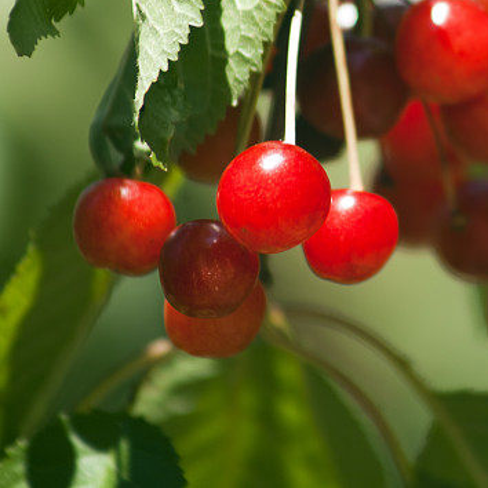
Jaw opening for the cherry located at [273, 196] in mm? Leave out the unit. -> 17
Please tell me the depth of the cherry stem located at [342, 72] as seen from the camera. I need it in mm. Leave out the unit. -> 250
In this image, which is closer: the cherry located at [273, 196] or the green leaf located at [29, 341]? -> cherry
